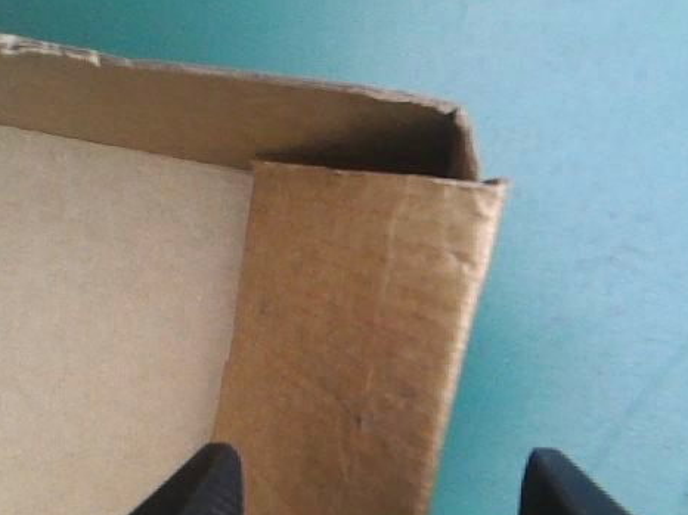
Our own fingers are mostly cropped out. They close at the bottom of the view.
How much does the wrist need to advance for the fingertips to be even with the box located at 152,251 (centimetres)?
Around 12.0 cm to go.
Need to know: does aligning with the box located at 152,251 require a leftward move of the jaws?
Yep.
